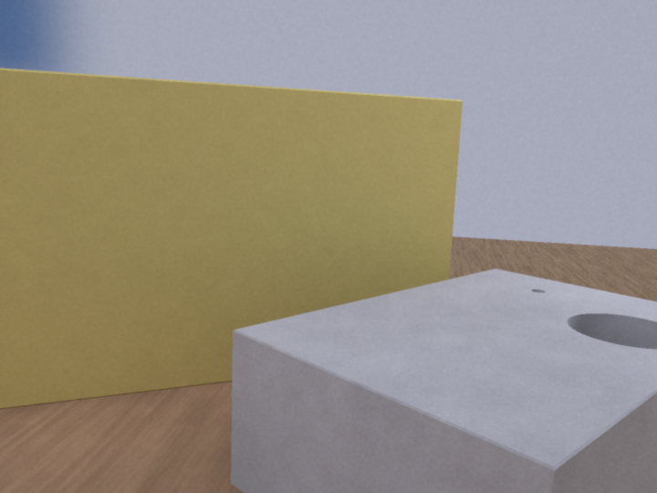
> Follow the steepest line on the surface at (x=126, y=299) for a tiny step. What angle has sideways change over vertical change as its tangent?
0 degrees.
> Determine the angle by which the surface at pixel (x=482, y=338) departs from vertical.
90 degrees.
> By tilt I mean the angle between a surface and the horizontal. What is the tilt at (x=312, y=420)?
90 degrees.
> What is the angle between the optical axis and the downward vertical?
80 degrees.
